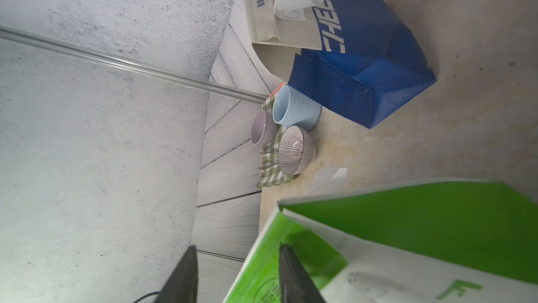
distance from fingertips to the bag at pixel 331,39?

about 239 millimeters

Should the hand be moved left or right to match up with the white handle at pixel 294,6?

right

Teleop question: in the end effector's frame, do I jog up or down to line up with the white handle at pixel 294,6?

up

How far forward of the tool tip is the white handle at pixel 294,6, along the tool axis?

about 222 millimeters

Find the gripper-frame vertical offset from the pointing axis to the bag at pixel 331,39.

66 millimeters up

